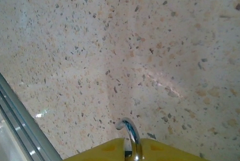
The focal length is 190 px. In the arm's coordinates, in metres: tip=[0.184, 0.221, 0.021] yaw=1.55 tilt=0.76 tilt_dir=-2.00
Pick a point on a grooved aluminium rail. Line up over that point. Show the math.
Grooved aluminium rail: pixel (1, 104)
Where the gripper would land: (150, 136)
Gap right in the image ≈ -0.297 m
Gap up in the image ≈ -0.048 m (measured parallel to the ground, though from here the point appears above the landing spot)
Image right, in the arm's axes = (cos(yaw), sin(yaw)) = (cos(1.55), sin(1.55)) = (0.021, 1.000)
Image up, in the arm's axes = (-sin(yaw), cos(yaw)) = (-1.000, 0.021)
Move = gap right * image right + gap up * image up = -0.297 * (0.021, 1.000) + (-0.048) * (-1.000, 0.021) = (0.042, -0.298) m
New position = tip + move = (0.184, 0.221) + (0.042, -0.298) = (0.226, -0.077) m
Distance to move = sqrt(0.042^2 + (-0.298)^2) = 0.301 m
Already lined up (within 0.02 m)? 0.301 >= 0.02, so no
